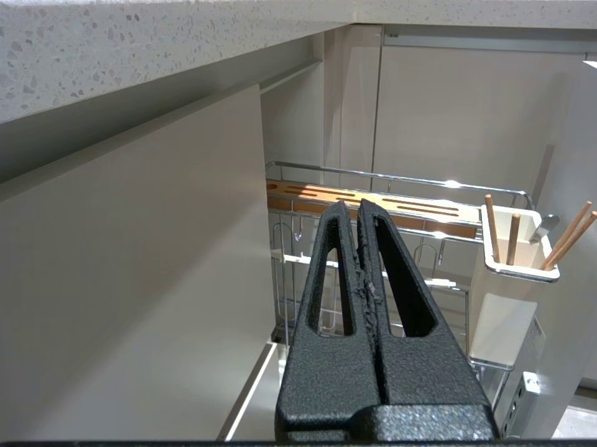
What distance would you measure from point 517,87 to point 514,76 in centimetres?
1.9

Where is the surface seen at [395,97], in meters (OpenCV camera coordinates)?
(0.174, -0.226, 0.721)

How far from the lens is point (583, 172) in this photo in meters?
0.51

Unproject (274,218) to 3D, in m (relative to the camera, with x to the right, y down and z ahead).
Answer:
(-0.041, -0.008, 0.689)

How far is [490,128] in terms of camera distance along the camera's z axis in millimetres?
689

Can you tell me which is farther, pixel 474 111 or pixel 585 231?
pixel 474 111

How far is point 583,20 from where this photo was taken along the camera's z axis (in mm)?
558

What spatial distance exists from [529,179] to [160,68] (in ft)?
2.25

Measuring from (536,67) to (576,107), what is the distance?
0.10m

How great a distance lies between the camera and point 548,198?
64.5 centimetres

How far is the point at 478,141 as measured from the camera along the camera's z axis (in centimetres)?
70.7

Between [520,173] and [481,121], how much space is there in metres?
0.12

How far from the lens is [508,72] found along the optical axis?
63.9 centimetres

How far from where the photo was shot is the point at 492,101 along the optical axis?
0.67m

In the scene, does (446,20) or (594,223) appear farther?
(446,20)

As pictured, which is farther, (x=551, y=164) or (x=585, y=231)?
(x=551, y=164)

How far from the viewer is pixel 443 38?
650 mm

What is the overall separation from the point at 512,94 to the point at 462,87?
0.08 meters

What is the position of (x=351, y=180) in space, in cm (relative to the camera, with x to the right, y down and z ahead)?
(10.7, -8.6, 81.9)

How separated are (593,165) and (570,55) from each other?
0.746ft

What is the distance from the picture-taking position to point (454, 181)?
2.483 feet
